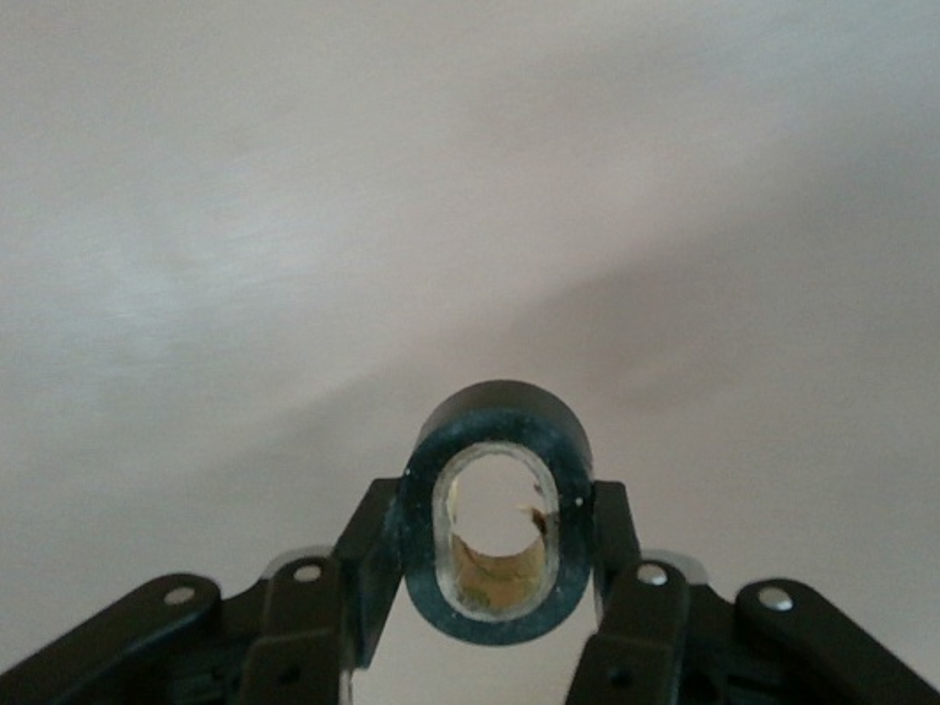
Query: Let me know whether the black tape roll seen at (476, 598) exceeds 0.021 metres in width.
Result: yes
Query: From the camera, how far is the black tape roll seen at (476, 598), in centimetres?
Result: around 15 centimetres
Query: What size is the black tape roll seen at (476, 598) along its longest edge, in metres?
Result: around 0.06 metres
